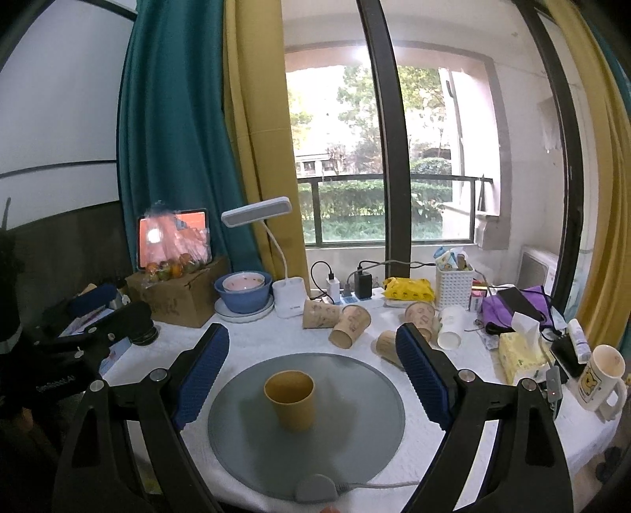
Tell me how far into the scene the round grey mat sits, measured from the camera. Estimated at 27.8 cm.
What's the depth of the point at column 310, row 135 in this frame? The depth is 196.3 cm.
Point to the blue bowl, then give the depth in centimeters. column 243, row 294, 59.0 cm
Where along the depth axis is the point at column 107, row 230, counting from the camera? The point at column 107, row 230 sits about 51.3 cm away.
